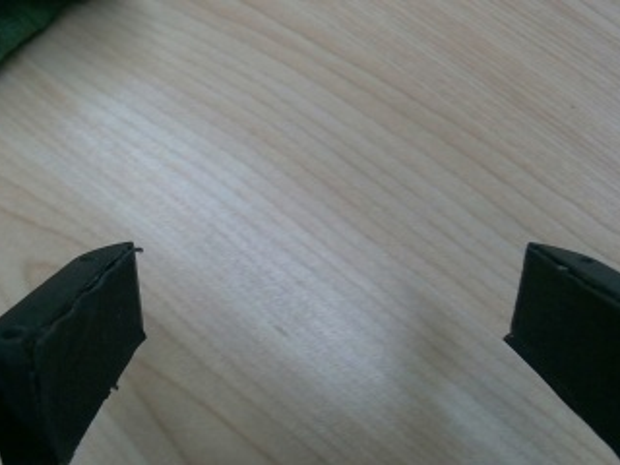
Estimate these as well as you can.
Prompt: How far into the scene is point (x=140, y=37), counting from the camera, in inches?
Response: 5.8 inches

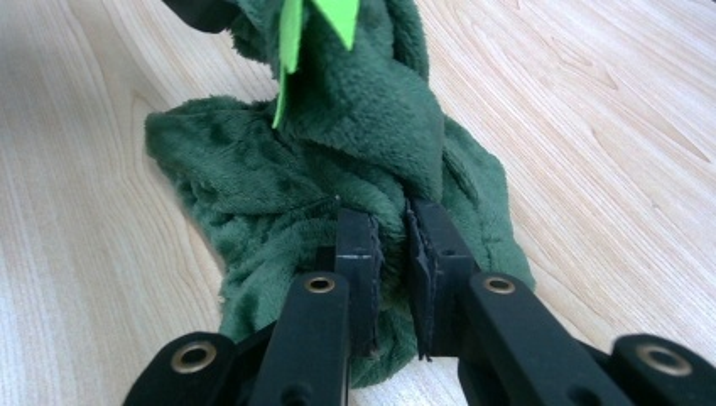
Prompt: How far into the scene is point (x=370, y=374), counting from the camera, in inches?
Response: 4.7 inches

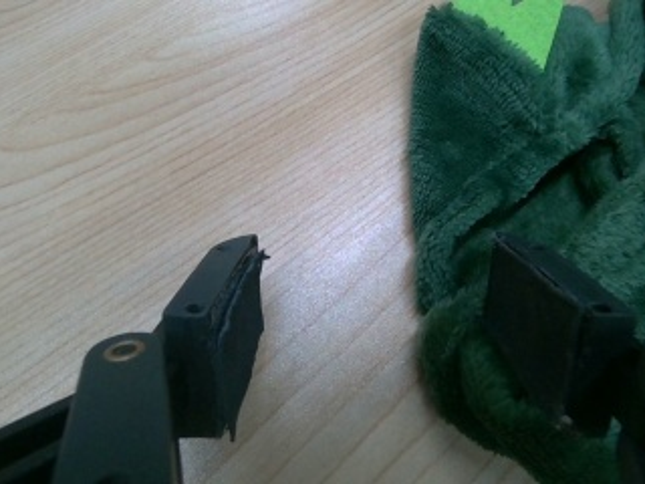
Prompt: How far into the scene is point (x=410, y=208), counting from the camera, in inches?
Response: 5.1 inches

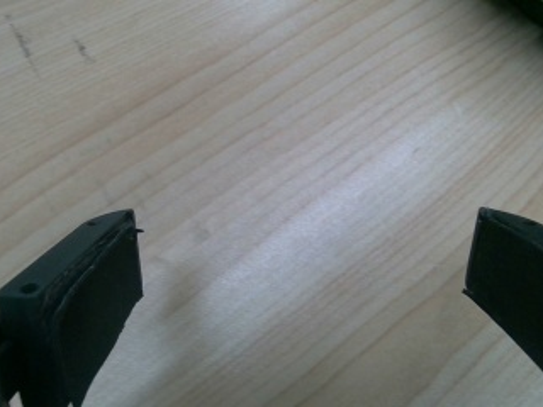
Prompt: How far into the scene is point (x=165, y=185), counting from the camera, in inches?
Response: 5.3 inches

